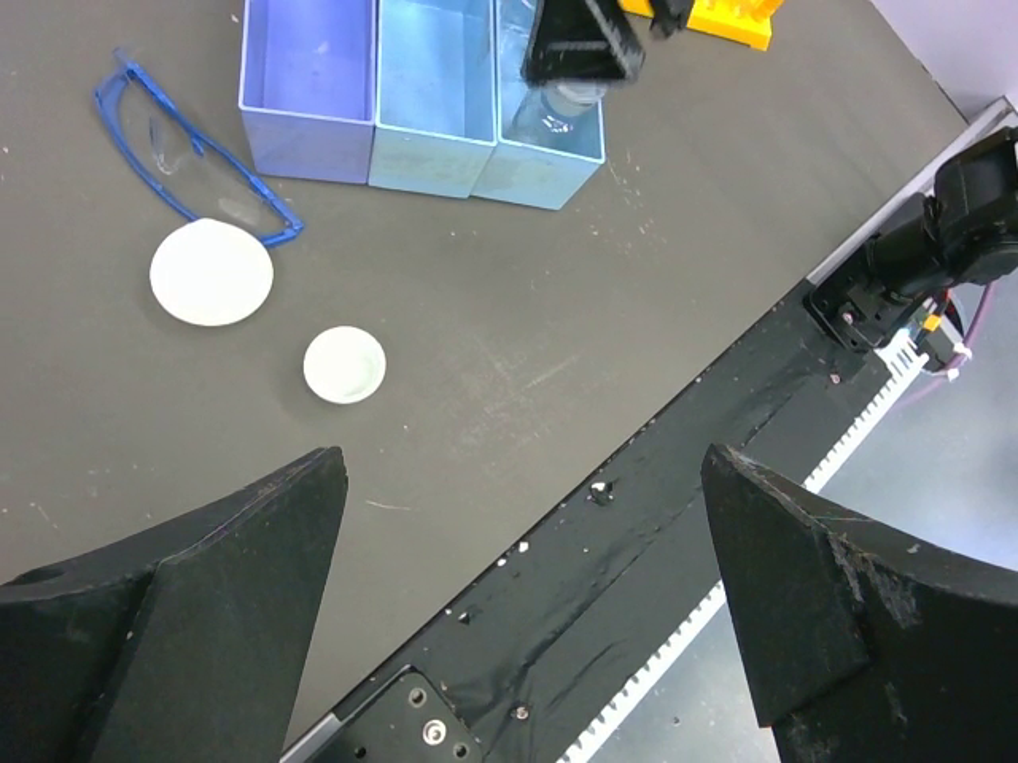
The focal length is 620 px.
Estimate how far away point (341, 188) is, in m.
0.422
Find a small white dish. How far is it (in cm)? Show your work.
Location: (344, 358)
Opposite edges: (304, 364), (385, 364)
Size in pixels = 385 - 304 = 81 px
Real size ≈ 4.6 cm
Distance from the camera = focal length · real size / size in pixels = 620 · 4.6 / 81 = 35.2 cm
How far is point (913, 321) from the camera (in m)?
0.553
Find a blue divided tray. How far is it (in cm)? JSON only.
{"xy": [436, 43], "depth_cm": 46.9}
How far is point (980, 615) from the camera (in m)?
0.058
